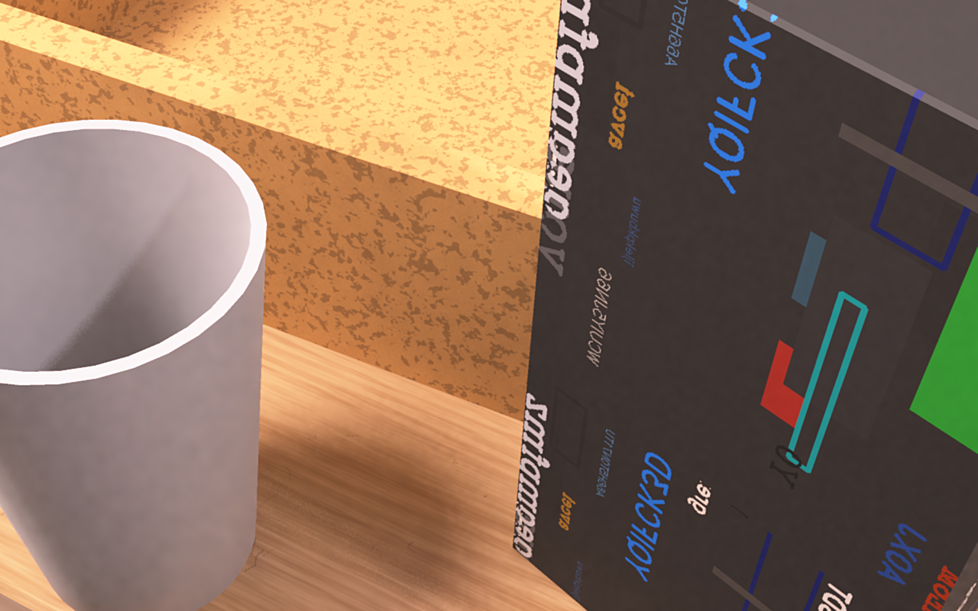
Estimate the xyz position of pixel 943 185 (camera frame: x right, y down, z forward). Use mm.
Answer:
(62, -16, 178)

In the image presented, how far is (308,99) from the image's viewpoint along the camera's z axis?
17.68 inches

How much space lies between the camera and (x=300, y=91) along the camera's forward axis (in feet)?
1.483

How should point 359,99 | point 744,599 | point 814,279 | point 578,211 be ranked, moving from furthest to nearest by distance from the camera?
point 359,99, point 744,599, point 578,211, point 814,279

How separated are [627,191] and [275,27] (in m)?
0.284

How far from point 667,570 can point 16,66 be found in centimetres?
21.5

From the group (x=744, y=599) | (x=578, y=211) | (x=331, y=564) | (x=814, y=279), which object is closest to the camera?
(x=814, y=279)

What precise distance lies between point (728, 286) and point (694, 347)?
0.019m

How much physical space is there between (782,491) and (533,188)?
0.345 ft

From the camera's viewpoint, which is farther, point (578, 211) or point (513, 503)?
point (513, 503)

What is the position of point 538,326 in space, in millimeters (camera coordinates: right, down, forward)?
(10, 4, 268)

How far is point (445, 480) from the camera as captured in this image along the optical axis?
0.343 meters

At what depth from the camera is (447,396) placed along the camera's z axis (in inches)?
14.29

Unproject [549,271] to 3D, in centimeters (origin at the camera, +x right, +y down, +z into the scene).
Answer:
(1.2, -0.7, 25.5)

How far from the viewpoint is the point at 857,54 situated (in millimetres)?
179

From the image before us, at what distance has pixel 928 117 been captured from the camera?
0.570 feet

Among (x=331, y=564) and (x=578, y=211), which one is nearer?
(x=578, y=211)

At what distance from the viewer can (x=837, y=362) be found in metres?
0.210

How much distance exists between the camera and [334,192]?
328 mm

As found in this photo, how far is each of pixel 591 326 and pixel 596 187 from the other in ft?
0.111

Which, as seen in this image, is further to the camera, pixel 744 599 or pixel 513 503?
pixel 513 503

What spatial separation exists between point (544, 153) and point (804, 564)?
0.217 meters

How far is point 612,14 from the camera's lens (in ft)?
0.679
